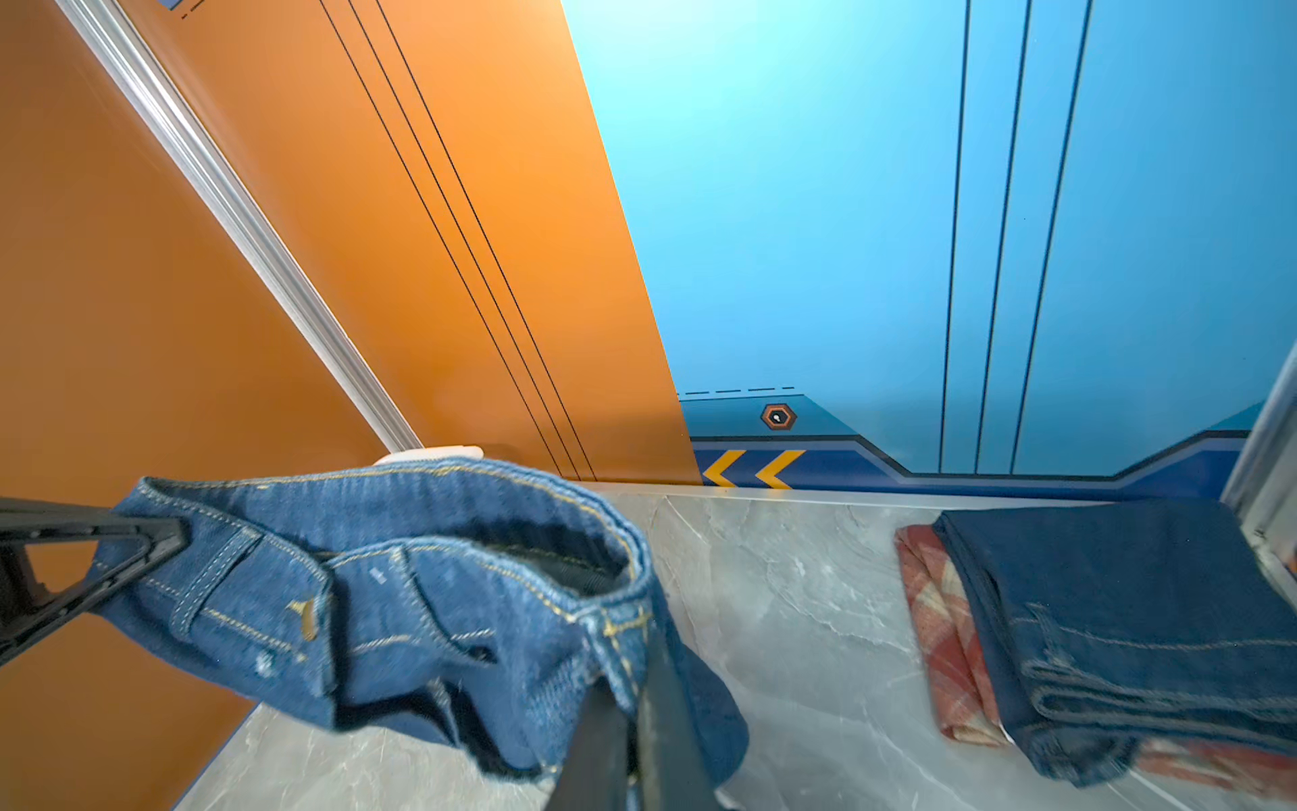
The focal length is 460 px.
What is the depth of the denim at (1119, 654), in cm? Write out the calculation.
Actual size ≈ 21.2 cm
Edges: (1111, 504), (1126, 770)
Size in pixels = √((1126 - 1111)² + (770 - 504)²) = 266 px
Distance from the camera = focal length × actual size / size in pixels = 460 × 21.2 / 266 = 36.7 cm
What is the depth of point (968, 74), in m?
0.365
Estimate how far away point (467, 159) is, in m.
0.551
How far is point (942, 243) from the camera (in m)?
0.438
